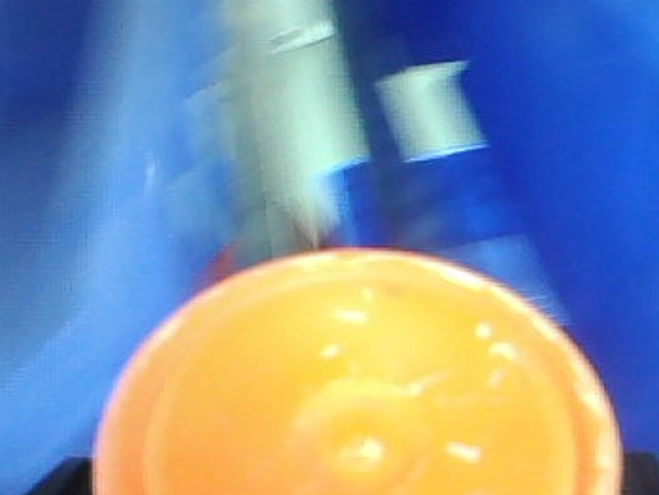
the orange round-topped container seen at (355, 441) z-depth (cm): 8.6
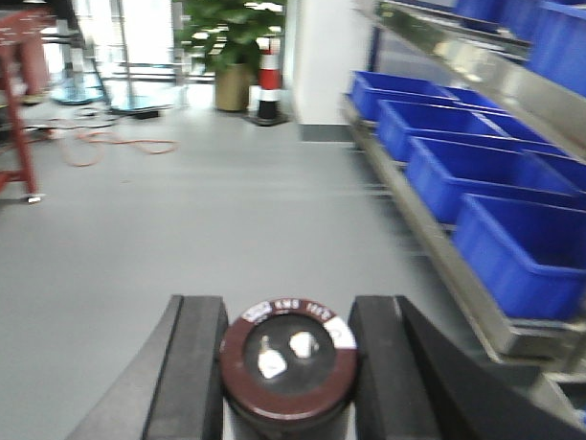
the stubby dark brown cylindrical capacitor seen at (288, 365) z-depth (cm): 9.6
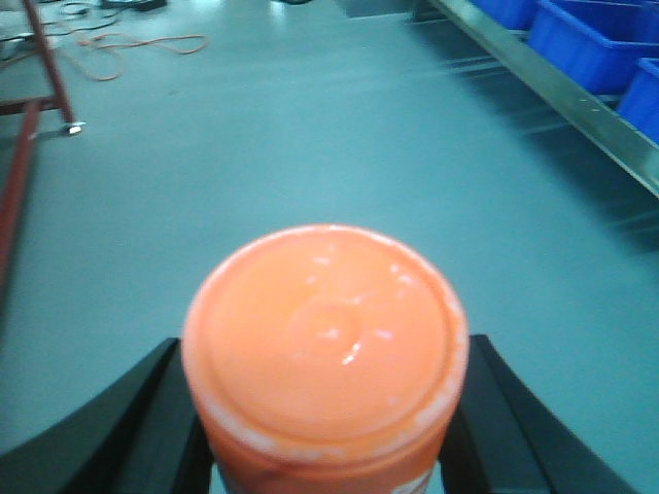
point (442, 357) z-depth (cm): 8.9
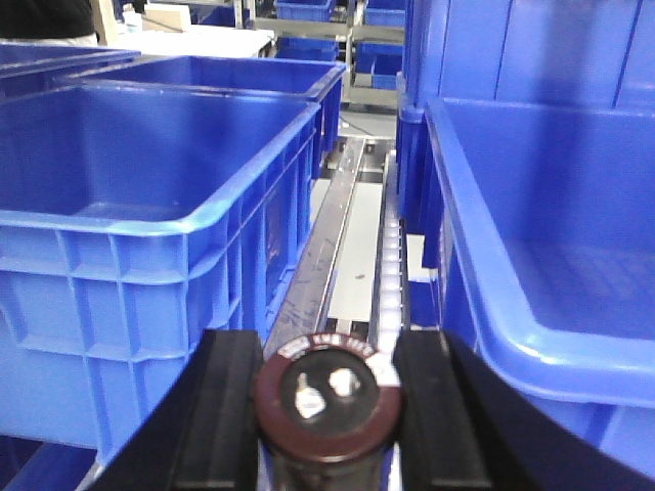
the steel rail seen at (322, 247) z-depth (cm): 54.9
